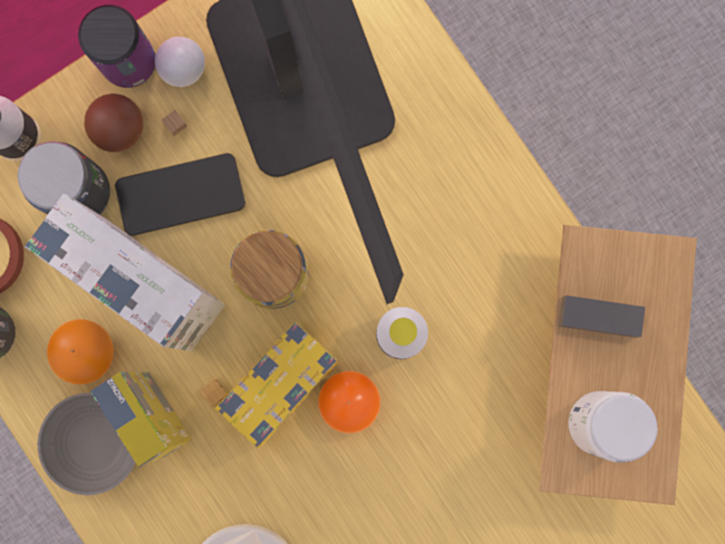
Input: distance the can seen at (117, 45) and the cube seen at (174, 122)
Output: 0.4 ft.
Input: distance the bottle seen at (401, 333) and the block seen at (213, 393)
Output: 0.8 ft.
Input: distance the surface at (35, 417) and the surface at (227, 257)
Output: 0.9 ft.
